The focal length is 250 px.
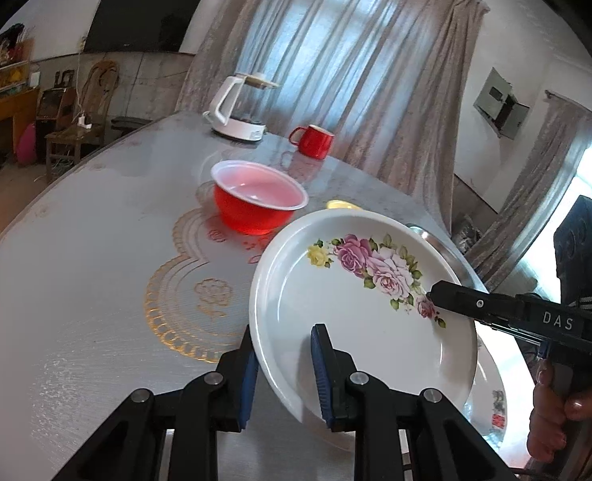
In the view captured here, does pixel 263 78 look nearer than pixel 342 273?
No

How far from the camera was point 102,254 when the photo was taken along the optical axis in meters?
0.167

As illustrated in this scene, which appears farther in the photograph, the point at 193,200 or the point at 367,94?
the point at 367,94

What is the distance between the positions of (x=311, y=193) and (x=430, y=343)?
0.361 metres

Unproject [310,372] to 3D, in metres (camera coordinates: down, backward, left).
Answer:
(0.065, -0.109, -0.008)

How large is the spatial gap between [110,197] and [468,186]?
301.7 cm

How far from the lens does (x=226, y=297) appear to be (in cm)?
19.5

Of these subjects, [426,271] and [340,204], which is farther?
[340,204]

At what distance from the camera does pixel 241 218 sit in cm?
24.7

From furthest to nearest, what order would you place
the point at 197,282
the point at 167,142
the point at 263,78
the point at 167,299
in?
the point at 263,78, the point at 167,142, the point at 197,282, the point at 167,299

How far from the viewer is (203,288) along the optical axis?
0.193 meters

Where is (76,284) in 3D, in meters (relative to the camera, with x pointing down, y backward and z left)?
(0.029, -0.133, 0.173)

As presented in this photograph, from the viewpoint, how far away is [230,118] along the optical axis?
1.682 feet

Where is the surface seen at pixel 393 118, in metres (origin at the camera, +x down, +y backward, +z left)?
(-0.933, -1.589, -0.732)

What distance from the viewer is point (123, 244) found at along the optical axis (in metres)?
0.187

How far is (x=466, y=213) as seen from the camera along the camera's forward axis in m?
2.409

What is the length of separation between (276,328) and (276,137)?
0.725 m

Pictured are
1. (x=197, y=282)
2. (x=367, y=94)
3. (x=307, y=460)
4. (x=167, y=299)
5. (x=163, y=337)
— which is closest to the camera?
(x=307, y=460)

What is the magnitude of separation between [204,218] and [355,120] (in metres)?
1.760

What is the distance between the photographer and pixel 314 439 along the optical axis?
0.402 feet

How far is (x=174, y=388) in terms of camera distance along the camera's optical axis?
119 mm

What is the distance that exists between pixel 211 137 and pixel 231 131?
0.049m

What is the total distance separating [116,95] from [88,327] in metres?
2.217
